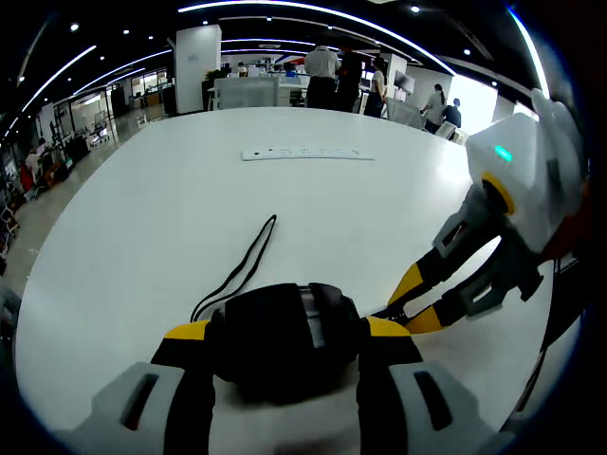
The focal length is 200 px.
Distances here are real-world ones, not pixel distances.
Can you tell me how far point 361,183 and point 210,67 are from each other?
5152mm

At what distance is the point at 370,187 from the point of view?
32.4cm

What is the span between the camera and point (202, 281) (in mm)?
170

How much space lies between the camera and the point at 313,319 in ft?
0.277

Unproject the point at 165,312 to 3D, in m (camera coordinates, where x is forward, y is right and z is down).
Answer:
(0.140, -0.119, 0.075)

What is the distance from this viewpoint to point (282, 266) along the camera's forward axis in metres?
0.193

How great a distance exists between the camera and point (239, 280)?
176 millimetres

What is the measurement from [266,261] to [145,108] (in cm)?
590.8

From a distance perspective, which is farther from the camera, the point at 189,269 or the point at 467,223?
the point at 189,269

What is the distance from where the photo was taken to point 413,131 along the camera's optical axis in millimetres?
889

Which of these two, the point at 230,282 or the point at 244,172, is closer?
the point at 230,282

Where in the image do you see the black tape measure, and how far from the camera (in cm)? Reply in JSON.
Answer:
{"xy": [285, 346], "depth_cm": 8.4}

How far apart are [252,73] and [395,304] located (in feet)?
18.381

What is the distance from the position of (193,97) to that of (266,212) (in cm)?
511.5

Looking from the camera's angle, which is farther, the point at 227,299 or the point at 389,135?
the point at 389,135

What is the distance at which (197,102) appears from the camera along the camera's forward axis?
11.948 feet

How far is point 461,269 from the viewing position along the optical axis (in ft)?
0.681

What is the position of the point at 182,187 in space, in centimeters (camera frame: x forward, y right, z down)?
(27.4, -18.1, -6.7)
